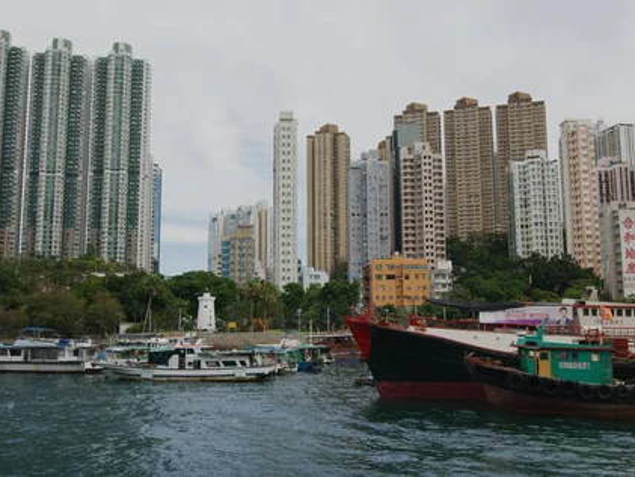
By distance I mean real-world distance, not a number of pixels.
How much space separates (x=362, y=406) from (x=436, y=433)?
7.56m

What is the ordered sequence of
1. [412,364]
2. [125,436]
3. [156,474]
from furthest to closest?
1. [412,364]
2. [125,436]
3. [156,474]

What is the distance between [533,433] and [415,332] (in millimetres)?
8449

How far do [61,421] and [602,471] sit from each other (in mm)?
21167

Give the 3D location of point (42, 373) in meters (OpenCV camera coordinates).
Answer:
(-21.94, 10.80, 51.19)

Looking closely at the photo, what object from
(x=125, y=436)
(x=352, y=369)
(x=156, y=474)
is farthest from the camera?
(x=352, y=369)

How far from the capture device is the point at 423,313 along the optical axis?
259 ft

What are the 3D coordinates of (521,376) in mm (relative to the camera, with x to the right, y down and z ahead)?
(8527, 5784, 26837)

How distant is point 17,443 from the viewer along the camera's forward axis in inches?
901

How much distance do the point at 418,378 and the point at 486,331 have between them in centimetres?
444

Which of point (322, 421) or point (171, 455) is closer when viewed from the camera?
point (171, 455)

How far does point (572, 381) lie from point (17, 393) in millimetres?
30499

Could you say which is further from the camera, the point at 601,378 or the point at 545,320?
the point at 545,320

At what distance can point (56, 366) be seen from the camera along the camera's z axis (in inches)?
2033

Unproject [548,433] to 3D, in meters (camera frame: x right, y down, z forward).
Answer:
(8.36, 7.08, 23.21)

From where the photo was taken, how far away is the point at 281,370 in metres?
51.3

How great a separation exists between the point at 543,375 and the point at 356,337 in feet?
31.1

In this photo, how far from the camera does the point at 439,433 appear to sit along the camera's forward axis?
23598mm

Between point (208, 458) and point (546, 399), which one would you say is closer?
point (208, 458)

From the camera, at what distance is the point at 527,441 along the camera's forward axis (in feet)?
71.9

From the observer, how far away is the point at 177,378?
4430 cm

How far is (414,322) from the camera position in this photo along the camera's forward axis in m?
32.5

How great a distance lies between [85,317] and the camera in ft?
251
